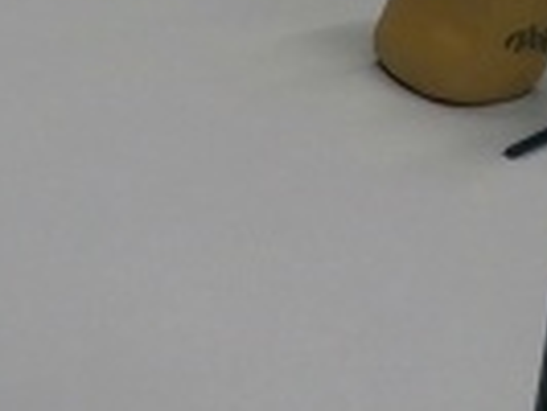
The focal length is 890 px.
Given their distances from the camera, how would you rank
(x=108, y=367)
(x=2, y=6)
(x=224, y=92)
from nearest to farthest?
(x=108, y=367)
(x=224, y=92)
(x=2, y=6)

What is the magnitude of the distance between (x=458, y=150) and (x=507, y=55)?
0.174 feet

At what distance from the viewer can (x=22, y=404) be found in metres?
0.213

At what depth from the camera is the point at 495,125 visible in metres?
0.419

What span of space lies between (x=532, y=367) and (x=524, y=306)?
32mm

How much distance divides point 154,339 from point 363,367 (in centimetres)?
6.0

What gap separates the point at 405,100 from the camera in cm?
42.1

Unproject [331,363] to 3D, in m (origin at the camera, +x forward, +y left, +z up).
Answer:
(0.254, -0.016, -0.045)

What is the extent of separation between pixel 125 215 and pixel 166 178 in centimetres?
3.0

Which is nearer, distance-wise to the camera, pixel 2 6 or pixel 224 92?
pixel 224 92

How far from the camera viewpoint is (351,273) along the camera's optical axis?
0.967ft

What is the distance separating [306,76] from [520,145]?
0.327 feet

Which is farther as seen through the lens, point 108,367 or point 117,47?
point 117,47

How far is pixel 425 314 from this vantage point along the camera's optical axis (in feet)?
0.933

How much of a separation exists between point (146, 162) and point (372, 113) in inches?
4.64

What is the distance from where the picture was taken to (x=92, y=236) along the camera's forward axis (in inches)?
11.08

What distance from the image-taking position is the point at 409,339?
0.272 metres

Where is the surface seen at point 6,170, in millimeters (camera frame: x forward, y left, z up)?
(304, 93, 12)

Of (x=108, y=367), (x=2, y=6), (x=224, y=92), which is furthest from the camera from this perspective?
(x=2, y=6)

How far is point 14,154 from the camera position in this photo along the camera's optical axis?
31.4 cm

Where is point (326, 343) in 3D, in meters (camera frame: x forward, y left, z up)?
(0.261, -0.015, -0.040)

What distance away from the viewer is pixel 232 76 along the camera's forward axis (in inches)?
16.09
